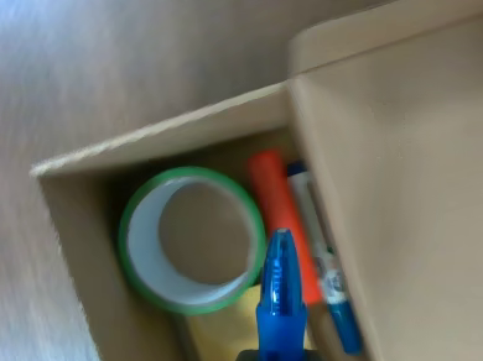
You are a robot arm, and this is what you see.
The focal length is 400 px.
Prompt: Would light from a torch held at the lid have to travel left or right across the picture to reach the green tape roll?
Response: left

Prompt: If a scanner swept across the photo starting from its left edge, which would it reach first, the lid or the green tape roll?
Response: the green tape roll

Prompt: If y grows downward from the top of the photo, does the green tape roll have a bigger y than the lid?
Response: yes

